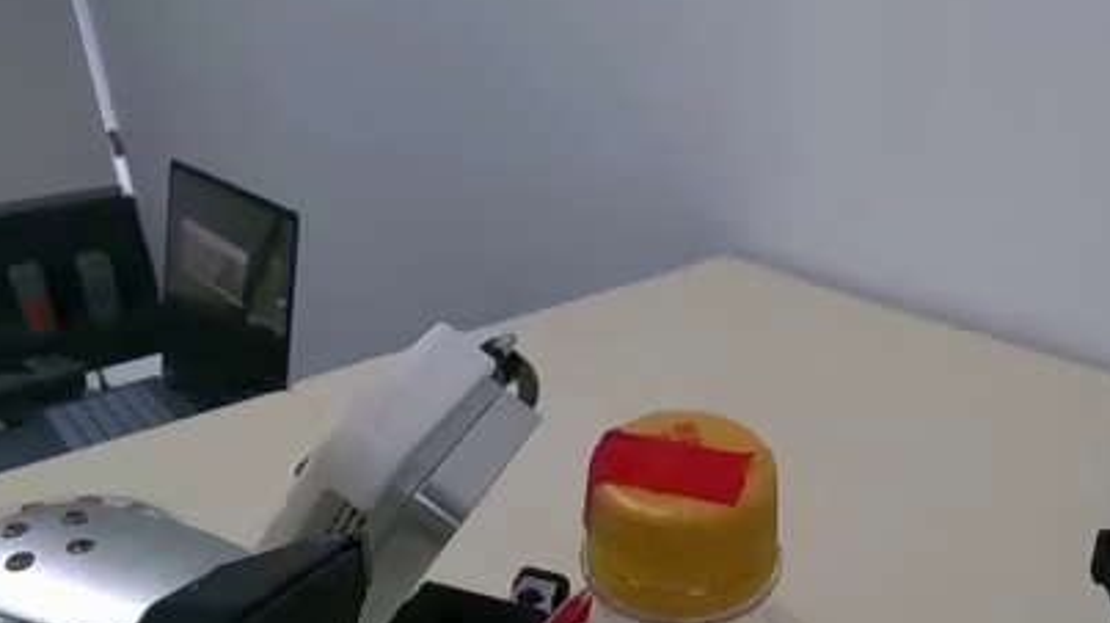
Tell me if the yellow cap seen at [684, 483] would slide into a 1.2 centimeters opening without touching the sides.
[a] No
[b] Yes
[a] No
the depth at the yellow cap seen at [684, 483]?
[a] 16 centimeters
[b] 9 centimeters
[a] 16 centimeters
